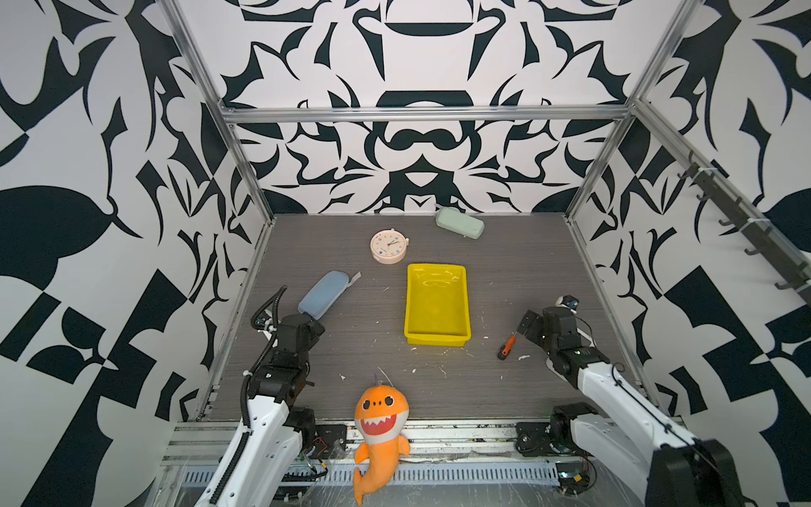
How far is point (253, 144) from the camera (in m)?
1.036
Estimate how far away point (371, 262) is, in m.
1.090
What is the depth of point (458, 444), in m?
0.756
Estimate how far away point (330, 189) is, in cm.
119.7
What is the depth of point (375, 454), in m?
0.690
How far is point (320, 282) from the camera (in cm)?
102.9
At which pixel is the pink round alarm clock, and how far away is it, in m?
(389, 246), 1.102 m
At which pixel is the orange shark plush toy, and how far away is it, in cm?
(382, 411), 71.5 cm
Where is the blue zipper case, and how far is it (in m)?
(324, 295), 0.986 m
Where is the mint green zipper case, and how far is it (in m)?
(471, 227), 1.174 m
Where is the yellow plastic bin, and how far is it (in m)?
(437, 307), 0.994 m
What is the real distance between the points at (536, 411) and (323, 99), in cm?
103.0
